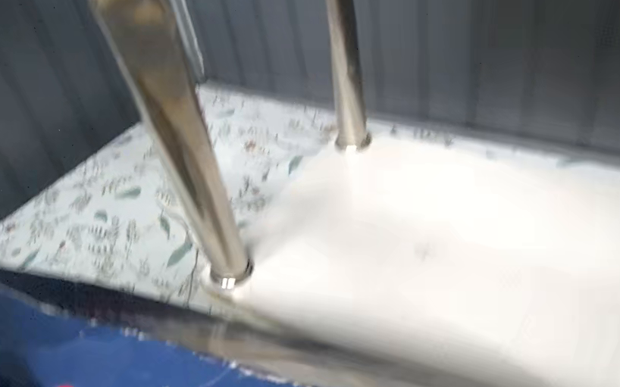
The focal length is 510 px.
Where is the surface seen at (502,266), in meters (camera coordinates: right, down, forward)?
(0.115, 0.042, 0.307)

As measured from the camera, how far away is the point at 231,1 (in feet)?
2.25

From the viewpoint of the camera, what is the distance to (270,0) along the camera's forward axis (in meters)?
0.65

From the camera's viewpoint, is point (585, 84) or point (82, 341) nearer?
point (82, 341)

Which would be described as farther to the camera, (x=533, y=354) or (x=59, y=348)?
(x=533, y=354)

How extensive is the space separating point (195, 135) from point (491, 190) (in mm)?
206

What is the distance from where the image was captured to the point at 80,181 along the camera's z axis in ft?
1.97

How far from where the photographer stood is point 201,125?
288 mm

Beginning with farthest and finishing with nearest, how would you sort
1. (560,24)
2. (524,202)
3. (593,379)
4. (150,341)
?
(560,24), (524,202), (593,379), (150,341)

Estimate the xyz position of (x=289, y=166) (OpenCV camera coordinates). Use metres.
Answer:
(-0.023, -0.024, 0.549)

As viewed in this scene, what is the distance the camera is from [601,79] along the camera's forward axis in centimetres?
47.6

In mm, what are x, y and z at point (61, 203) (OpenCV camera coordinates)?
(-279, 13, 569)

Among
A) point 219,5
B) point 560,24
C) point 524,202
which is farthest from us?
point 219,5

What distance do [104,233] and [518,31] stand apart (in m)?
0.44

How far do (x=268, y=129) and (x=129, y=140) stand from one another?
18.4 centimetres

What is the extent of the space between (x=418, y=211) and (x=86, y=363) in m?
0.28

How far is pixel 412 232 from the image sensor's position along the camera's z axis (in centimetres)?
34.3

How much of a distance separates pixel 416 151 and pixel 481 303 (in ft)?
0.51

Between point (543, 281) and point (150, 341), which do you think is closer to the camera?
point (150, 341)

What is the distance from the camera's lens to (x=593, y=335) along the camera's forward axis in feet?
0.86

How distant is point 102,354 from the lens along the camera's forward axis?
0.339 ft

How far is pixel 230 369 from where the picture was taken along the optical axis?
0.09 metres

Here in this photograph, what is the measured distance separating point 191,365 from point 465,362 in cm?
20.7
